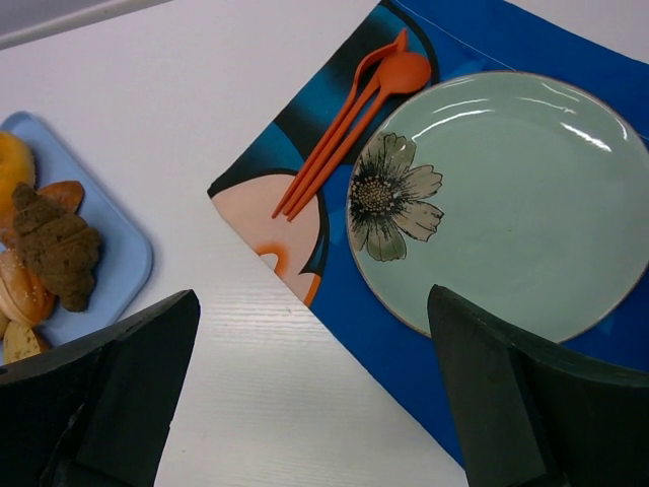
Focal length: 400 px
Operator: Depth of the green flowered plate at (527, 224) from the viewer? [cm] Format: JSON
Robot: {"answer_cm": 27.1}
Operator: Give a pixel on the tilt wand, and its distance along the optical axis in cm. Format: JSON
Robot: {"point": null, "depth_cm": null}
